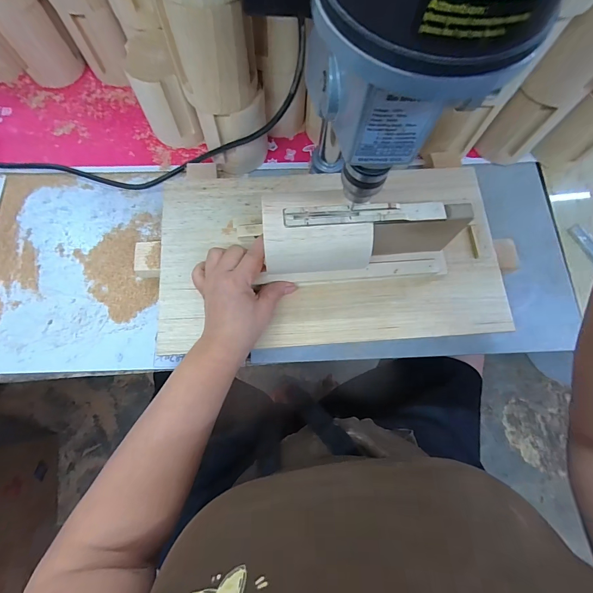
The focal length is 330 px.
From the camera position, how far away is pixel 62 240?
411 millimetres

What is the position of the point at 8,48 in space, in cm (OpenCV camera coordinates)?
(-38.1, -32.9, 44.0)

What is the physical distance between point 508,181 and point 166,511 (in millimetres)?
545

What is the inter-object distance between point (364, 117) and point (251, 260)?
0.579 feet

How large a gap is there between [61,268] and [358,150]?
38.3 cm

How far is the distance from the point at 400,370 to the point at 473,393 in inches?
4.62

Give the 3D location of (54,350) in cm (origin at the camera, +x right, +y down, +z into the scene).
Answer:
(-27.1, 6.0, 37.2)

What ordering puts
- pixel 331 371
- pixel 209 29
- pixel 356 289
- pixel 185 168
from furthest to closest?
pixel 331 371, pixel 185 168, pixel 356 289, pixel 209 29

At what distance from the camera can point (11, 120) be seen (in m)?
0.458

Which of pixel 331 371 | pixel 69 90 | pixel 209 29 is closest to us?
pixel 209 29

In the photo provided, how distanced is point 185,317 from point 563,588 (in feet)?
1.105

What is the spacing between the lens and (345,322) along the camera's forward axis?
1.189 ft

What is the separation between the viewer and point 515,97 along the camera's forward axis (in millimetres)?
375

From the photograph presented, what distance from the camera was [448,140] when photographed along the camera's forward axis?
413 mm

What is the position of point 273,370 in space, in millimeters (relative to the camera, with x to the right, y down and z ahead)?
(-71, 233, 1040)

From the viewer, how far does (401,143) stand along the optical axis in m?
0.190

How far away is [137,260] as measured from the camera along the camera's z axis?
380 mm

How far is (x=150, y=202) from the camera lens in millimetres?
430

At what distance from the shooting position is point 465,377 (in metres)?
0.473

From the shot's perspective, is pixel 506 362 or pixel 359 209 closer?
pixel 359 209

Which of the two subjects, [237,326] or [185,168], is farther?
[185,168]

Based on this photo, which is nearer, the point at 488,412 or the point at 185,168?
the point at 185,168

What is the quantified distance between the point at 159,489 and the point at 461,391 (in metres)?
0.393
